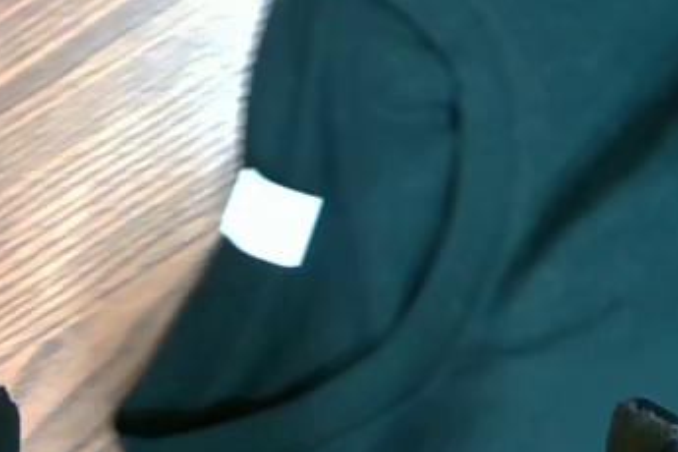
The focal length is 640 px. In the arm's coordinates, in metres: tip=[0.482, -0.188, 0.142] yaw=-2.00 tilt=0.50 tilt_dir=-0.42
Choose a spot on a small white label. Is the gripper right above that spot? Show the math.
Small white label: pixel (272, 213)
Spot straight below the gripper: (315, 303)
Gap right in the picture ~ -0.016 m
Gap up in the picture ~ 0.033 m
Picture right, in the arm's axes = (cos(yaw), sin(yaw)) = (cos(-2.00), sin(-2.00)) = (-0.416, -0.909)
Picture up, in the arm's axes = (-sin(yaw), cos(yaw)) = (0.909, -0.416)
Move = gap right * picture right + gap up * picture up = -0.016 * (-0.416, -0.909) + 0.033 * (0.909, -0.416) = (0.037, 0.001) m
Target = tip + move = (0.482, -0.188) + (0.037, 0.001) = (0.519, -0.187) m
Distance to move = sqrt(0.037**2 + 0.001**2) = 0.037 m
Lined up (within 0.02 m)? 0.037 >= 0.02, so no
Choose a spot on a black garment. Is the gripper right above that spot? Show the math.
Black garment: pixel (596, 97)
Spot straight below the gripper: (315, 303)
Gap right in the picture ~ 0.106 m
Gap up in the picture ~ 0.078 m
Picture right, in the arm's axes = (cos(yaw), sin(yaw)) = (cos(-2.00), sin(-2.00)) = (-0.416, -0.909)
Picture up, in the arm's axes = (-sin(yaw), cos(yaw)) = (0.909, -0.416)
Move = gap right * picture right + gap up * picture up = 0.106 * (-0.416, -0.909) + 0.078 * (0.909, -0.416) = (0.027, -0.129) m
Target = tip + move = (0.482, -0.188) + (0.027, -0.129) = (0.509, -0.317) m
Distance to move = sqrt(0.027**2 + (-0.129)**2) = 0.132 m
Lined up (within 0.02 m)? 0.132 >= 0.02, so no
